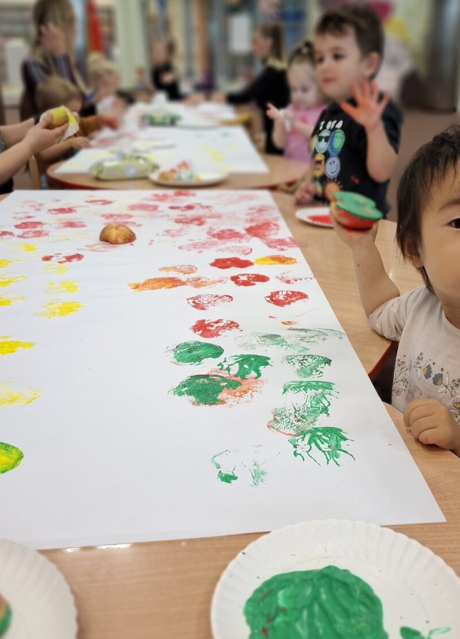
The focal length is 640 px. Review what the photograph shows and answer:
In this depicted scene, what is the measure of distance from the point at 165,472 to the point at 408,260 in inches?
19.0

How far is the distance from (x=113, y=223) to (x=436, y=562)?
3.60ft

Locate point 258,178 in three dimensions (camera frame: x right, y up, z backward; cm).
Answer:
(9, 45, -204)

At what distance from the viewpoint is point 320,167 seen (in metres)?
1.81

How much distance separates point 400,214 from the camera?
873 millimetres

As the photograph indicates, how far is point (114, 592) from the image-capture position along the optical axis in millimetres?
498

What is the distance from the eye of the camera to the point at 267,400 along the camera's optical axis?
0.75 meters

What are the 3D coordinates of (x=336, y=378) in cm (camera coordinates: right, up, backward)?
(13, -7, -80)

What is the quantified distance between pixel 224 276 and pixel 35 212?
662mm

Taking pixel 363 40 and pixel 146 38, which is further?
pixel 146 38

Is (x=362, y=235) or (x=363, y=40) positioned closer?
(x=362, y=235)

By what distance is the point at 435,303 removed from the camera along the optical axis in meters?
0.92

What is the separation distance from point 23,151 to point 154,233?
0.51m

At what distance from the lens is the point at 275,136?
89.9 inches

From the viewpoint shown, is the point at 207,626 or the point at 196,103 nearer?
the point at 207,626

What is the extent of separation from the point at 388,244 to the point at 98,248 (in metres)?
0.60

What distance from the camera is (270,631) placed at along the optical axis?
0.44 m

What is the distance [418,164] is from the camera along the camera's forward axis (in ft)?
2.73

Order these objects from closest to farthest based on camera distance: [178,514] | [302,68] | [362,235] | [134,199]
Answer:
[178,514] < [362,235] < [134,199] < [302,68]

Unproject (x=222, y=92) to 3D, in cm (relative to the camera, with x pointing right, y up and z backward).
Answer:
(-5, 154, -437)

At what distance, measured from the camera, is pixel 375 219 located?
983 mm

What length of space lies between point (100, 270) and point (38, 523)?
26.8 inches

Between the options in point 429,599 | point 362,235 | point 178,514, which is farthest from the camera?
point 362,235
